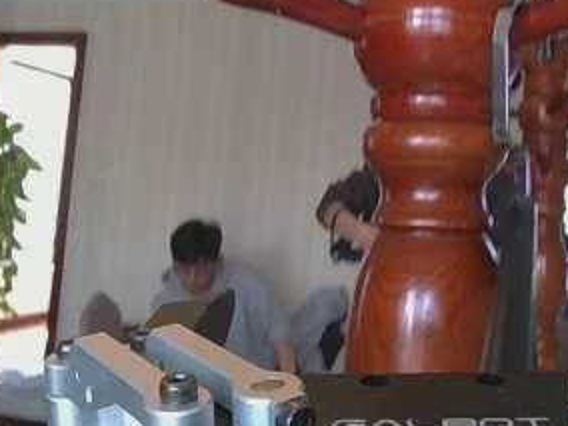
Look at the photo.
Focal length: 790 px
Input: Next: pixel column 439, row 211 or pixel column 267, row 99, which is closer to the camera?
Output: Pixel column 439, row 211.
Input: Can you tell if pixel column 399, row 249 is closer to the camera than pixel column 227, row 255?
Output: Yes.
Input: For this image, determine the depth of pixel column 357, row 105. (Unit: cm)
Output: 381 centimeters.
